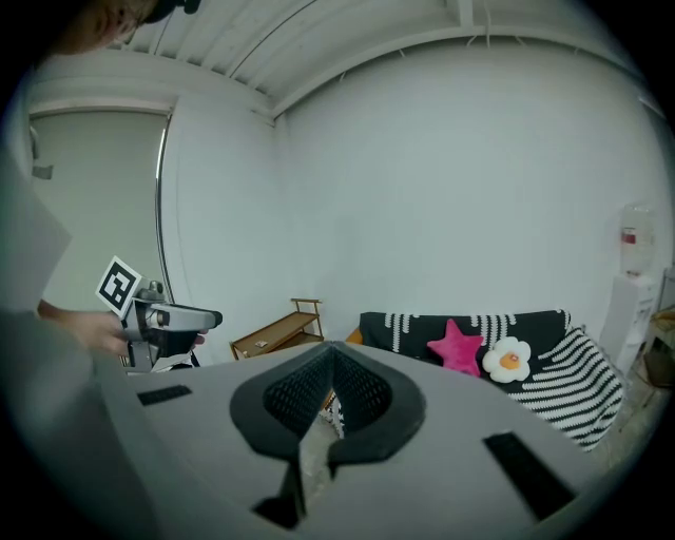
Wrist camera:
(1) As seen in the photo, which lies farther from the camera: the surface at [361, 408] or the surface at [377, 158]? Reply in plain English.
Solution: That would be the surface at [377, 158].
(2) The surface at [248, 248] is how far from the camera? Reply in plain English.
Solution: It's 116.2 cm away.
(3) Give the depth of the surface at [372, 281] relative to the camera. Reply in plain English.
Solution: Around 117.6 cm.
